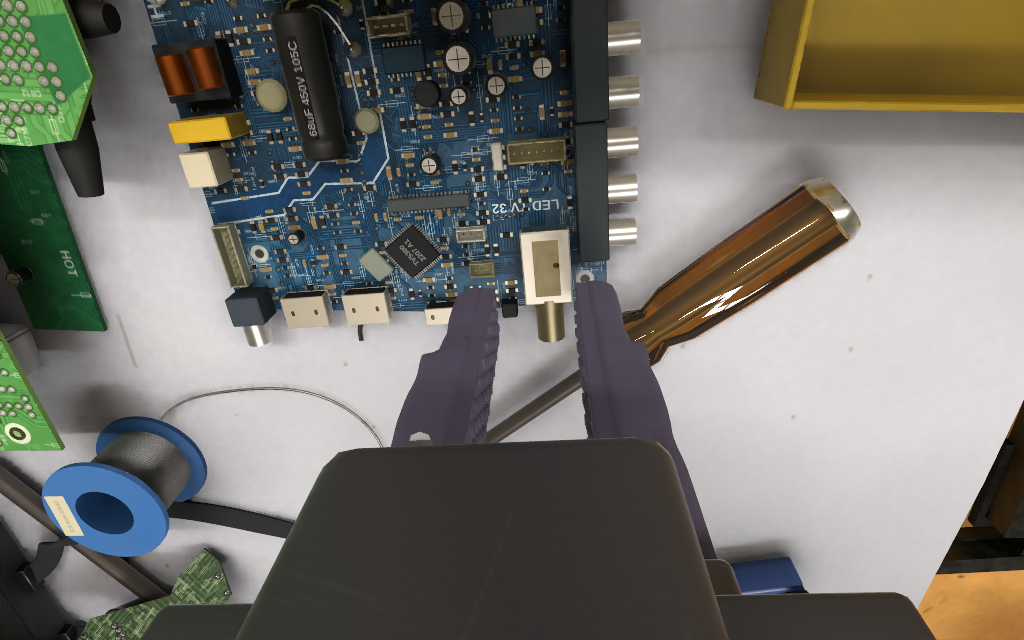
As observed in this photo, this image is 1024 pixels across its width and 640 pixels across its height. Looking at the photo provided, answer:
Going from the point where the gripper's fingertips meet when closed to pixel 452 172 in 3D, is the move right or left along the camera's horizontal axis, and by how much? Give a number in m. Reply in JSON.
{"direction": "left", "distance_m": 0.025}

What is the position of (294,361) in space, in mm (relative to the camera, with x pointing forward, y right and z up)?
(214, -82, -16)

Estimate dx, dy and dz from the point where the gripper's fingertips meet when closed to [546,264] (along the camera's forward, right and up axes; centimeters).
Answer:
(0.7, 0.3, 1.4)

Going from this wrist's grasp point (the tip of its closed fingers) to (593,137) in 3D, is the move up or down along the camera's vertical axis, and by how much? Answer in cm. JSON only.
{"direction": "up", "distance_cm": 4.7}

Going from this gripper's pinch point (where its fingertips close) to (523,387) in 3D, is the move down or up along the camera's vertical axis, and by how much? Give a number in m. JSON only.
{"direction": "down", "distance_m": 0.028}

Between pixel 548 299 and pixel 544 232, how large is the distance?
22 mm

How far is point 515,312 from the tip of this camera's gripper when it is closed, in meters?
0.020

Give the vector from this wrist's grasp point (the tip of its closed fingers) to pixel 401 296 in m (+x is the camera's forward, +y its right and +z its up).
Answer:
(0.024, -0.045, 0.005)

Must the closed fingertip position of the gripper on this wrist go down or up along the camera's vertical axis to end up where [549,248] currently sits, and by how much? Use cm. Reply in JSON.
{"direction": "up", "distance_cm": 1.9}

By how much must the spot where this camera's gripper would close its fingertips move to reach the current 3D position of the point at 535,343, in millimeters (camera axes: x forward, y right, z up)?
(37, 1, -11)

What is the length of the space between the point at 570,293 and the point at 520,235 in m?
0.025

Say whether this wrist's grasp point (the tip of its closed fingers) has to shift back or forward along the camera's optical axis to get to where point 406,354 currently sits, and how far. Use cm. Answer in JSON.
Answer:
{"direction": "forward", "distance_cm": 4.2}

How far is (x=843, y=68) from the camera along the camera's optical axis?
0.159 meters

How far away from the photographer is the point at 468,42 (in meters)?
0.157

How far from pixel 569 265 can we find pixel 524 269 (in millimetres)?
14

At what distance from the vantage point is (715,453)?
224 mm

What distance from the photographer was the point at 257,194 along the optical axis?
7.06 inches

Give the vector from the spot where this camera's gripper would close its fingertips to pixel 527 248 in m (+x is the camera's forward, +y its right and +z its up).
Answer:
(0.005, -0.002, 0.019)

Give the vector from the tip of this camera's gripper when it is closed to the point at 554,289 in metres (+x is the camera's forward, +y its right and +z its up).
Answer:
(0.011, 0.006, 0.007)

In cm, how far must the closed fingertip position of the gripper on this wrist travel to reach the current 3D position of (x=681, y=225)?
5.7
